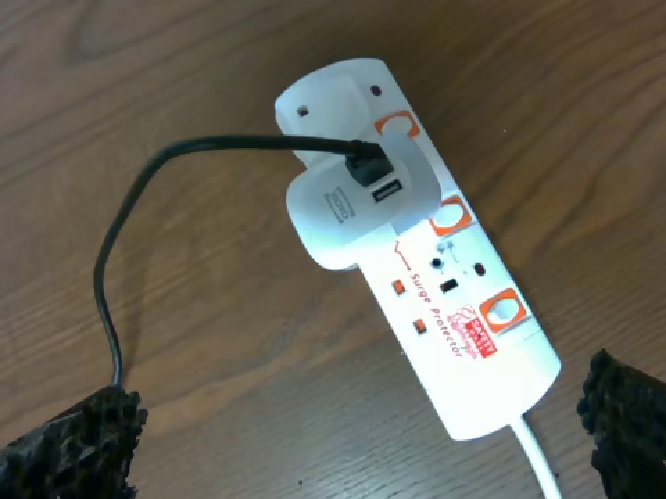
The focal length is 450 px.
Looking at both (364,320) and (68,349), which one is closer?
(364,320)

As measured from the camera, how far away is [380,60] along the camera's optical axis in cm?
24.6

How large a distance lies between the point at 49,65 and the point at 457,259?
301 mm

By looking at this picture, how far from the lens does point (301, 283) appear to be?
0.263m

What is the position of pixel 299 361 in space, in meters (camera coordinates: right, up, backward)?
(-0.019, -0.064, -0.259)

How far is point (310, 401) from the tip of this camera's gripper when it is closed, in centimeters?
17.0

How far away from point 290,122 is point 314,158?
0.081ft

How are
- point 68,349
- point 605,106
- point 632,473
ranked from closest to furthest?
1. point 632,473
2. point 605,106
3. point 68,349

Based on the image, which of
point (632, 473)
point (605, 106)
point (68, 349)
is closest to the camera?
point (632, 473)

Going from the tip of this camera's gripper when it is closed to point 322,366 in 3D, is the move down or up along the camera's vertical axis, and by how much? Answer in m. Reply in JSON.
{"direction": "down", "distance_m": 0.032}

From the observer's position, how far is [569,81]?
24.9cm

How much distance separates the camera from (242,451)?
0.852ft

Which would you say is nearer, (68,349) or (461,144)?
(461,144)

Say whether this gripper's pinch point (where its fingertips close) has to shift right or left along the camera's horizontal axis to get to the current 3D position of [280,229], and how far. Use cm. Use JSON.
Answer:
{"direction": "left", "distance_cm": 3.2}

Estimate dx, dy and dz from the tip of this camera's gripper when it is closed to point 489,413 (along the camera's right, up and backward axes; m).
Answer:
(0.074, -0.045, -0.120)

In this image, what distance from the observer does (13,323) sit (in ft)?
0.967

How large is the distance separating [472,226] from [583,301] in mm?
74

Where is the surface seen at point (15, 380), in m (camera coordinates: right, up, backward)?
(-0.204, -0.084, -0.291)

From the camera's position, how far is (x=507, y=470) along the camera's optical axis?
0.234 m

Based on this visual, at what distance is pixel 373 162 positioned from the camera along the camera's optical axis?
0.187m

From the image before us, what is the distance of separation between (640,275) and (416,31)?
18.6 centimetres

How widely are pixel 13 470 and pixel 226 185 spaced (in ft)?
0.738

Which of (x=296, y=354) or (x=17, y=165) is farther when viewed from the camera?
(x=17, y=165)

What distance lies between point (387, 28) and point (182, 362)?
0.775 feet

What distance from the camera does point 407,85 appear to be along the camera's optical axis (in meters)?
0.264

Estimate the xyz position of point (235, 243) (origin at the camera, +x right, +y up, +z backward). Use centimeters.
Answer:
(-5.9, 0.4, -27.3)

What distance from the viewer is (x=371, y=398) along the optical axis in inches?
9.85
